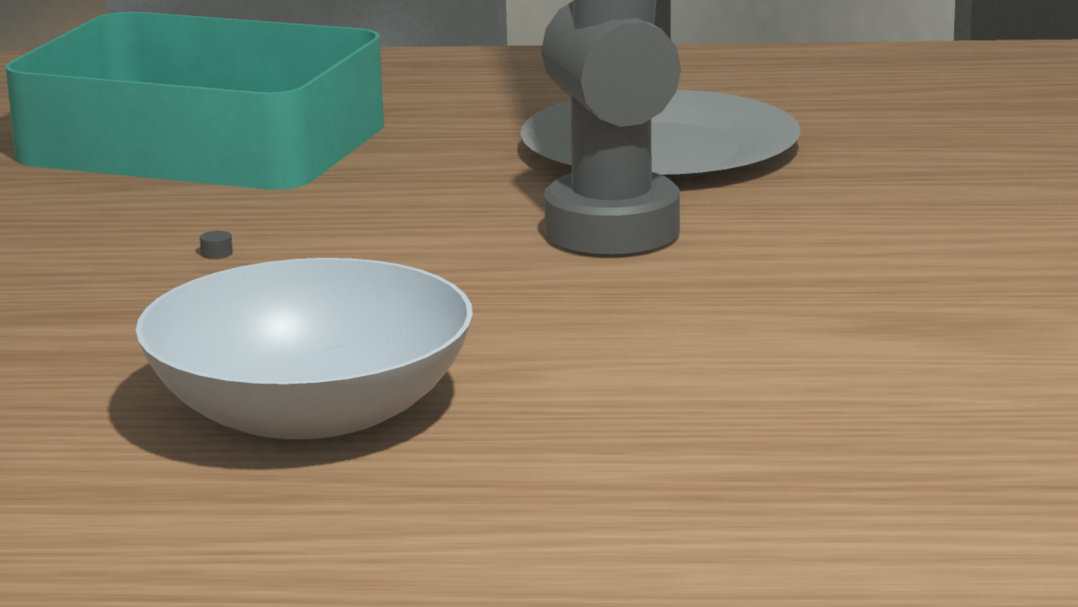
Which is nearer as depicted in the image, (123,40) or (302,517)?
(302,517)

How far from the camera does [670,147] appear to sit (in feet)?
6.074

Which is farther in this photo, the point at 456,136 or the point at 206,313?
the point at 456,136

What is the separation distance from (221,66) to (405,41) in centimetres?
114.6

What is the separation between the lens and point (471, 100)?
78.23 inches

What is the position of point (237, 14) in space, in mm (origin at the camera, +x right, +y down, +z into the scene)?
(-378, -362, 3105)

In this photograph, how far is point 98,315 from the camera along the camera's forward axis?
1572 mm

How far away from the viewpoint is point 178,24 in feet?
6.480

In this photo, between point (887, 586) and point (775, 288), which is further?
point (775, 288)

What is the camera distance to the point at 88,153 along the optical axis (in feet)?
6.020

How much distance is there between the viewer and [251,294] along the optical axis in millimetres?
1485

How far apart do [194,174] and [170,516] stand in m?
0.550

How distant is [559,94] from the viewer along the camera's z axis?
199.9 centimetres

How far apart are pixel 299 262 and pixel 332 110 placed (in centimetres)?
35.6

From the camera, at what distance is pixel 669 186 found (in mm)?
1672

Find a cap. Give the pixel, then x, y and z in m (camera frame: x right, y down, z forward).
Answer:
[216, 244], at (-0.216, -0.039, 1.659)

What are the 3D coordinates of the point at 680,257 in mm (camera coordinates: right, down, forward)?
(94, -30, 1645)

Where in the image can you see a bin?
(197, 116)

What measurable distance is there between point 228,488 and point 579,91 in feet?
1.353
